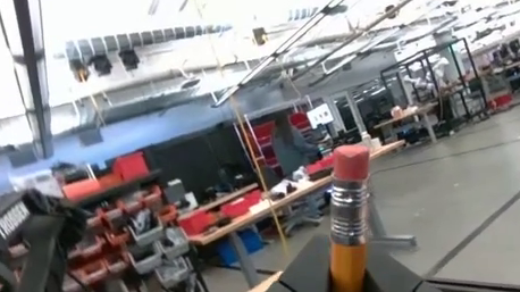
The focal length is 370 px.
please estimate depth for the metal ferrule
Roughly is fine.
approximately 3 inches
